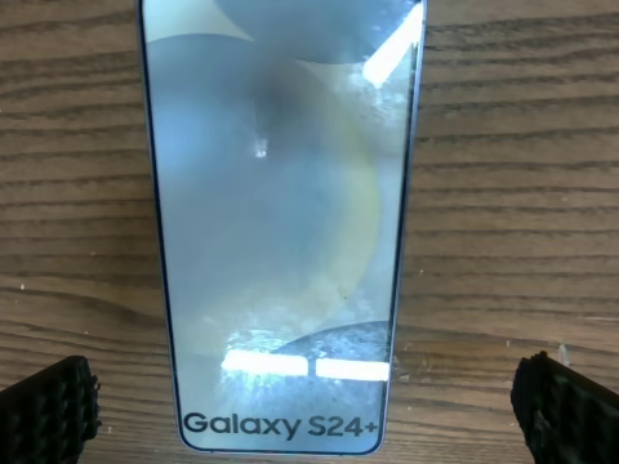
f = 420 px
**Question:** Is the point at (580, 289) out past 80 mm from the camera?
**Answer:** Yes.

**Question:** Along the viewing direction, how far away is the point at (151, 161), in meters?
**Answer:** Roughly 0.121 m.

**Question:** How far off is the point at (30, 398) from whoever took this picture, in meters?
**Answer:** Roughly 0.074 m.

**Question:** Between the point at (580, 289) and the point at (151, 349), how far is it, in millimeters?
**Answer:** Roughly 151 mm.

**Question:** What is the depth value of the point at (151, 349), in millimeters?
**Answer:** Roughly 149 mm.

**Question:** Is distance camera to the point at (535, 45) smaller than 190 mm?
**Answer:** Yes.

